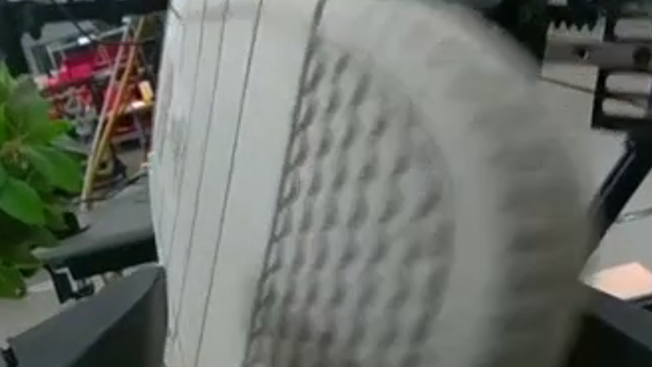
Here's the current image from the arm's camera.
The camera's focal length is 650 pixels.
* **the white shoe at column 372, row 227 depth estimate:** 8.6 centimeters
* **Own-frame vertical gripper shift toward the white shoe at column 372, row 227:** up
